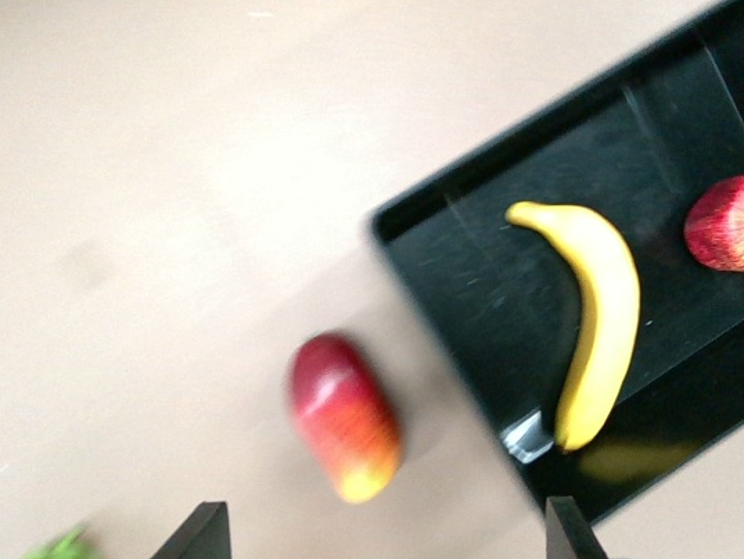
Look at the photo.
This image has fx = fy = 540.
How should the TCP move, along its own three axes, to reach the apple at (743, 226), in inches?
Shift 9.2 in right, 4.0 in up and 8.7 in forward.
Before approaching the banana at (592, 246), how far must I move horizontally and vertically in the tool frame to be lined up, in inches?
Shift 5.2 in right and 3.4 in up.
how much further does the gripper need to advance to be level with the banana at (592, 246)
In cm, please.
23.7 cm or so.
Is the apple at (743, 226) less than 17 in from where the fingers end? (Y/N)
Y
